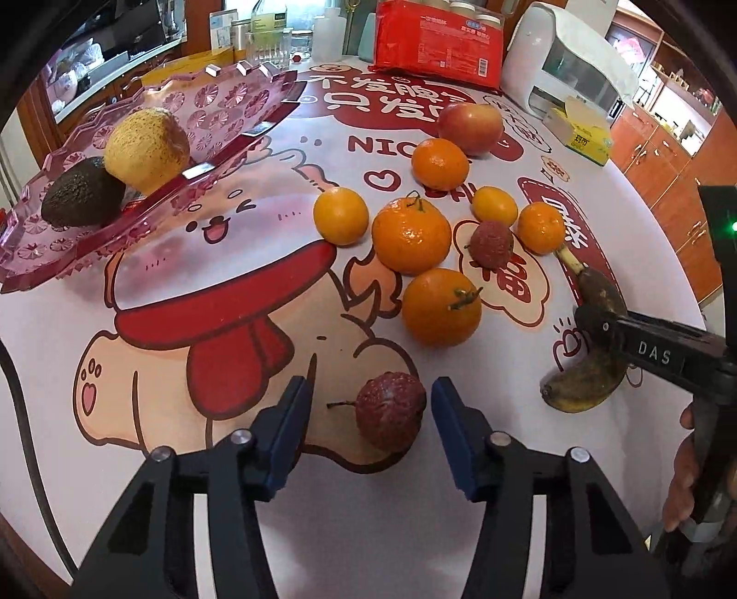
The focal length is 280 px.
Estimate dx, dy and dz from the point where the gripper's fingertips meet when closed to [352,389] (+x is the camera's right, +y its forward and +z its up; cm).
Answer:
(-0.7, 0.0, -0.2)

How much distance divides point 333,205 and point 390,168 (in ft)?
0.327

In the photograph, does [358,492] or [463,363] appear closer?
[358,492]

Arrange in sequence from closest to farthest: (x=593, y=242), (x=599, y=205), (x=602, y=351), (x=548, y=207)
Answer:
(x=602, y=351), (x=548, y=207), (x=593, y=242), (x=599, y=205)

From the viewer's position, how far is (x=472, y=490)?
6.3 cm

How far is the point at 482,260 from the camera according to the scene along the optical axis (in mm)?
169

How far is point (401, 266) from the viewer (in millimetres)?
148

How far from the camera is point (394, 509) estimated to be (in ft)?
0.350

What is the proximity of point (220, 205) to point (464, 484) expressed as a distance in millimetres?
211

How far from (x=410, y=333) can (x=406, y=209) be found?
65 mm

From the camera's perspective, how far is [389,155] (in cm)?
22.4

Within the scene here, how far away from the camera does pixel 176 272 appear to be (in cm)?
14.4

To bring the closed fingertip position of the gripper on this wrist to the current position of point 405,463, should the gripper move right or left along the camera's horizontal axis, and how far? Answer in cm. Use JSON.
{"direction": "right", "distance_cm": 1.8}

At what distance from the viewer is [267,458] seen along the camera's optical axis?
69mm

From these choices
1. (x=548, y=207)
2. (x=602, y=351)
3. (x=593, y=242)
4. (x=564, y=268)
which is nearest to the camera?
(x=602, y=351)

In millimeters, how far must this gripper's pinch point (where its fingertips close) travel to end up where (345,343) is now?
24

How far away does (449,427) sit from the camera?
9.1 cm

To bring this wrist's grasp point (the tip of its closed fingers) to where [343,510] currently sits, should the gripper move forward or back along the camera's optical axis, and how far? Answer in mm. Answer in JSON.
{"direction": "back", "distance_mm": 27}

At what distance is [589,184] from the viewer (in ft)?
1.017

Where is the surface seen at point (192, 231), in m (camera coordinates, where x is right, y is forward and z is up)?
(-0.118, 0.159, 0.055)

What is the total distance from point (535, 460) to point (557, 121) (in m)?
0.615

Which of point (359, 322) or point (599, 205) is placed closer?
point (359, 322)

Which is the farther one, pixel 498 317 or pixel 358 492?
pixel 498 317

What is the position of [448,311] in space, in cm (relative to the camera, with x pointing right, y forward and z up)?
(3.5, 12.0, 0.0)

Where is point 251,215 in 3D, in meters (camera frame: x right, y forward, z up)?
(-0.078, 0.171, 0.065)

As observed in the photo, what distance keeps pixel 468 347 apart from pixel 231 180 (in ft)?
0.679

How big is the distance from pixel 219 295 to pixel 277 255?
1.61 inches
